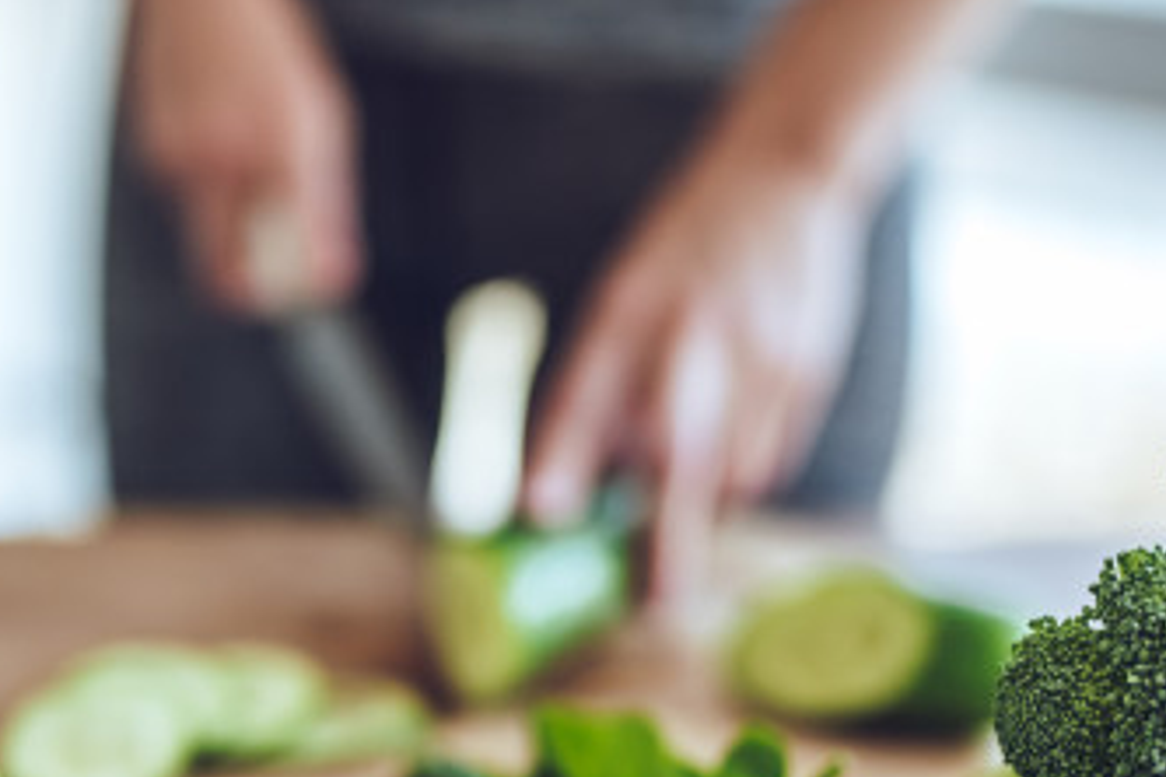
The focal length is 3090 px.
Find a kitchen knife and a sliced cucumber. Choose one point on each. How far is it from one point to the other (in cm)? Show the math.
Kitchen knife: pixel (337, 372), depth ≈ 88.6 cm
Sliced cucumber: pixel (870, 652), depth ≈ 80.2 cm
Offset in the image plane ≈ 16.2 cm
Depth offset = 88.6 - 80.2 = 8.4 cm
Distance = √(offset in the image plane² + depth offset²) = √(16.2² + 8.4²) = 18.2 cm
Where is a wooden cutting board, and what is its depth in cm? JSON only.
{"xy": [148, 596], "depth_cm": 86.2}
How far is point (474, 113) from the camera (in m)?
0.942
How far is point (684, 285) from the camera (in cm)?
84.5
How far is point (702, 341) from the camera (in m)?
0.843
